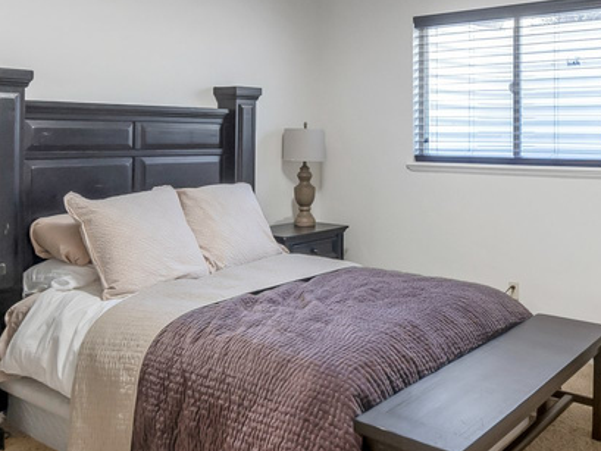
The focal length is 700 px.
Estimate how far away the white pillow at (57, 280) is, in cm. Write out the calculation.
Endpoints: (22, 278), (98, 276)
Physical size ≈ 33.9 cm
Size in pixels = √((98 - 22)² + (278 - 276)²) = 76 px
Depth = focal length · physical size / size in pixels = 700 · 33.9 / 76 = 312.2 cm
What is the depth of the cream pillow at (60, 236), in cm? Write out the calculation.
Endpoints: (30, 241), (85, 241)
Physical size ≈ 25.3 cm
Size in pixels = 85 - 30 = 55 px
Depth = focal length · physical size / size in pixels = 700 · 25.3 / 55 = 322.0 cm
